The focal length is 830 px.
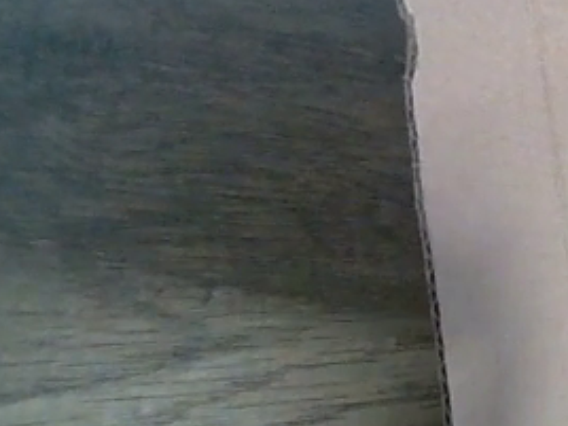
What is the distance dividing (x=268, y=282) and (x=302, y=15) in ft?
0.29

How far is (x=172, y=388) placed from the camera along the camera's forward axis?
22.0 centimetres

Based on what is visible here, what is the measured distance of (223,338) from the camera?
228 millimetres

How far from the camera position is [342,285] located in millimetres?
243

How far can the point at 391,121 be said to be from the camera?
266 millimetres

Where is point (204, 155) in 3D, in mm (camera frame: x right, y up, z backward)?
(-22, 17, -242)

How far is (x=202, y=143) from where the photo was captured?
24.3cm

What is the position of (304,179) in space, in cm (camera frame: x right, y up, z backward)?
(0.7, 1.0, -25.0)

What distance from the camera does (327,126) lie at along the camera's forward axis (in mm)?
258

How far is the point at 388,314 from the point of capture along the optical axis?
24.5 centimetres

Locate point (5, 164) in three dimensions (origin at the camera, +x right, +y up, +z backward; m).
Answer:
(-0.071, 0.013, -0.225)

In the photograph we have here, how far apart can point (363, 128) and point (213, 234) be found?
0.06 m

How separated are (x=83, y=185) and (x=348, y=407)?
0.09 metres

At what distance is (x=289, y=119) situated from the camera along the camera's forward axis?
0.835 feet

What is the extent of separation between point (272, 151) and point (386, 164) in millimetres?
37

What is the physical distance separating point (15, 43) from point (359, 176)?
0.10 m

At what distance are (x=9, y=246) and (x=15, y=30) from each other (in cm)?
6.2

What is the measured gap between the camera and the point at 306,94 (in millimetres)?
259
